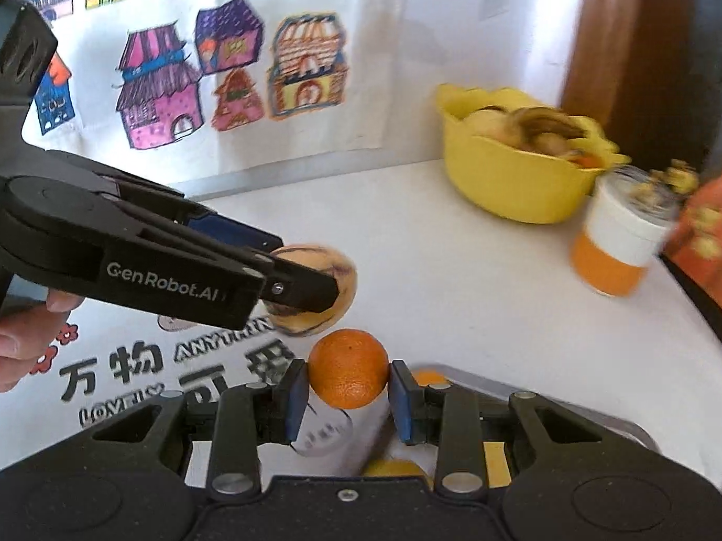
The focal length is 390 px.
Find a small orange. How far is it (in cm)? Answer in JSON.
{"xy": [348, 363], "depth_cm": 13.0}
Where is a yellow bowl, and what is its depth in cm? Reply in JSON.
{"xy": [520, 185], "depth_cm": 33.0}
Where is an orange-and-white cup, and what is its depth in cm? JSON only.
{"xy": [619, 242], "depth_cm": 27.7}
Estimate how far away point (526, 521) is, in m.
0.044
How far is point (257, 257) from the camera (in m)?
0.141
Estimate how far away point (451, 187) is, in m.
0.432
